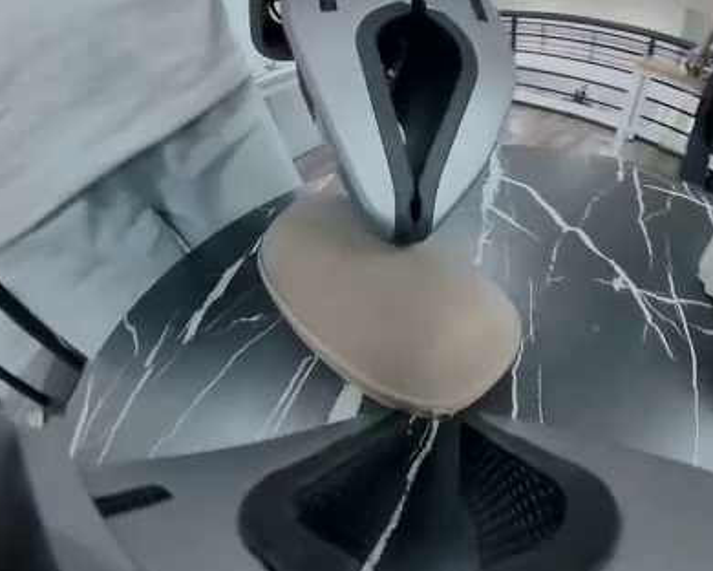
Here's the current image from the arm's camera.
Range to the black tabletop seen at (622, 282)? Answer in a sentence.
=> The depth is 4.9in.
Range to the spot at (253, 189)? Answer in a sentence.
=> The depth is 11.6in.
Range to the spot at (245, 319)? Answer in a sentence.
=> The depth is 7.7in.
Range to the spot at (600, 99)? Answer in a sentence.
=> The depth is 66.8in.
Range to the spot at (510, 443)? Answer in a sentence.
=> The depth is 2.6in.
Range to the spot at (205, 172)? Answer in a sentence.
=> The depth is 10.3in.
